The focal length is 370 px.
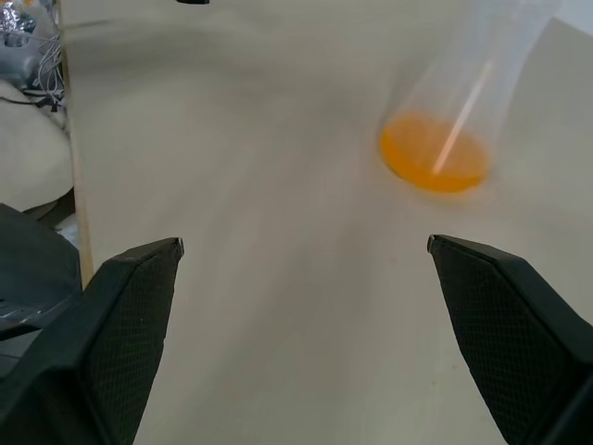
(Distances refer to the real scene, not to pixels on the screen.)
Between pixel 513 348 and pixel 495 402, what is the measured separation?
0.042 feet

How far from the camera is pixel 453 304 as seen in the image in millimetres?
88

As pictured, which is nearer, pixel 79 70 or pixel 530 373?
pixel 530 373

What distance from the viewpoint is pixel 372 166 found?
0.266 m

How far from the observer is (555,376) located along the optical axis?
0.186ft

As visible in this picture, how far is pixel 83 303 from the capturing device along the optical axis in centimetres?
6.4

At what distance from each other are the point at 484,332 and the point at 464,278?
0.49 inches

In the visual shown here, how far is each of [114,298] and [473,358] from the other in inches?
2.93

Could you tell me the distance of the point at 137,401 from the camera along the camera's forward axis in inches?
2.76

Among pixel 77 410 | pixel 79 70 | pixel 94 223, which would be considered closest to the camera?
pixel 77 410

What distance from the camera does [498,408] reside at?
6.9 cm

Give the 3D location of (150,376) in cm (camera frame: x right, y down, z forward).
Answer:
(-3.0, 3.3, 7.6)

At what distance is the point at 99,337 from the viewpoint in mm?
58

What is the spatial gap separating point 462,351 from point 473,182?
192mm

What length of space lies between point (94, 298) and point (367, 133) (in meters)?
0.249

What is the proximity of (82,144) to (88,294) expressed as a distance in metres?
0.232

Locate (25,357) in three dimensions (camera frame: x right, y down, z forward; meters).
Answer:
(-0.041, 0.021, 0.056)

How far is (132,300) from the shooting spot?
6.9 cm

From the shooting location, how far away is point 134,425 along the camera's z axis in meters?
0.070

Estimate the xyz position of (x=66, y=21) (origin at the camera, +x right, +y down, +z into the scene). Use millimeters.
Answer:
(-221, -196, 354)

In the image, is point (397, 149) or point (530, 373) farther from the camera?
point (397, 149)

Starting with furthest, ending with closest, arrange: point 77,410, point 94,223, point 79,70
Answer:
point 79,70 → point 94,223 → point 77,410
